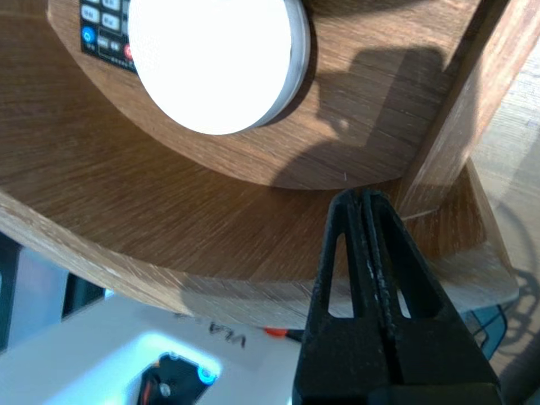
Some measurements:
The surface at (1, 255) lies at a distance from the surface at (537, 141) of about 72.4 cm.
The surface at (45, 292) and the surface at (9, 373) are 13.1 cm apart.
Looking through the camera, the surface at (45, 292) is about 31.9 cm away.
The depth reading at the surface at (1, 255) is 33.3 cm.
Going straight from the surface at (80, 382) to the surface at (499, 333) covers 50.8 cm.
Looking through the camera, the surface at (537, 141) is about 55.7 cm away.
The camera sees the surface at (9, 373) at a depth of 19.9 cm.
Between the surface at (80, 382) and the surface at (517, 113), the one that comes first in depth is the surface at (80, 382).
